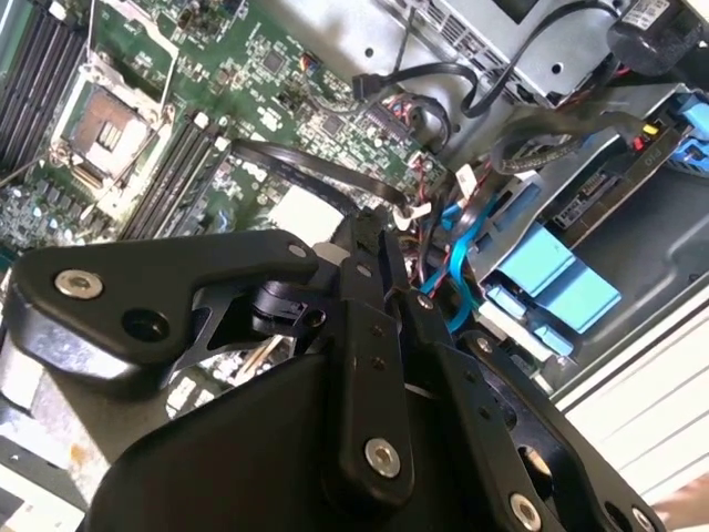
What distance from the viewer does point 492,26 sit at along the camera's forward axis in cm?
21.5

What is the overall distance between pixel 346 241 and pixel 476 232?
0.416 feet

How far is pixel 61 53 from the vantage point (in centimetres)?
31.5

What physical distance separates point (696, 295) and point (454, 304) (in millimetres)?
129

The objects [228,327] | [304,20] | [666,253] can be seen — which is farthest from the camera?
[304,20]

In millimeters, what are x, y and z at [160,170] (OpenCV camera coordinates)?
(-148, -73, 334)

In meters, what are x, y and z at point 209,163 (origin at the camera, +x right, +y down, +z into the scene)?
(-0.106, -0.075, 0.324)

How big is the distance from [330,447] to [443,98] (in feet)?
0.961

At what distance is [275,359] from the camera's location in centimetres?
38.3

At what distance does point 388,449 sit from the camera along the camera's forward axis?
66 mm

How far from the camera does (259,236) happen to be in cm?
10.6

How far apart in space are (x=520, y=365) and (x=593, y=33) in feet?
0.554

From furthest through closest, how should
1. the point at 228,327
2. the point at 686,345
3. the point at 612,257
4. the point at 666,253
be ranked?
the point at 686,345 > the point at 612,257 > the point at 666,253 > the point at 228,327

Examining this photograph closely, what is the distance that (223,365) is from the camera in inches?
15.69

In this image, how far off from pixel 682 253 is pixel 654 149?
6.9 cm

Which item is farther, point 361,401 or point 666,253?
point 666,253

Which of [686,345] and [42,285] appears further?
[686,345]

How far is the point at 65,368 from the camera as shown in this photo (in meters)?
0.064

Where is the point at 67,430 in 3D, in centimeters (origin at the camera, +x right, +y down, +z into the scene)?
(-4.1, 2.4, 6.2)

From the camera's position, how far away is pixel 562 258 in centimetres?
19.6

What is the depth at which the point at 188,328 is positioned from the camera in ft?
0.237

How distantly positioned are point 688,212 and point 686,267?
0.130ft
